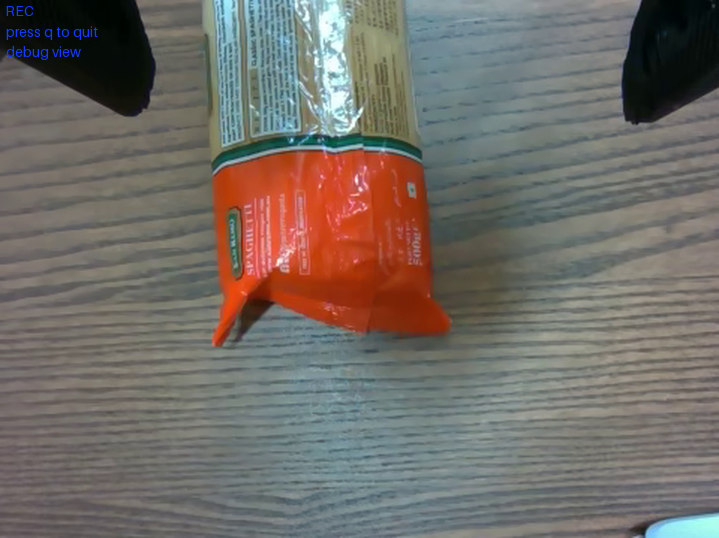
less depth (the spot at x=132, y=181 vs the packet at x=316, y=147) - The packet at x=316, y=147.
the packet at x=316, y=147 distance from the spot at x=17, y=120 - 152 millimetres.
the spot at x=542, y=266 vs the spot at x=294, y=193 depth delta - 30 millimetres.
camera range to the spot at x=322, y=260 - 164 millimetres.
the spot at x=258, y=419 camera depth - 197 millimetres.
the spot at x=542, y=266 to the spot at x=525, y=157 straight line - 47 millimetres.
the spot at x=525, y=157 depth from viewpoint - 203 millimetres.
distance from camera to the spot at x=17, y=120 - 224 millimetres.
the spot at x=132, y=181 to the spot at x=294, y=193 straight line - 92 millimetres.
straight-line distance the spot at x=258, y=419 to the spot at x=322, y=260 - 77 millimetres.
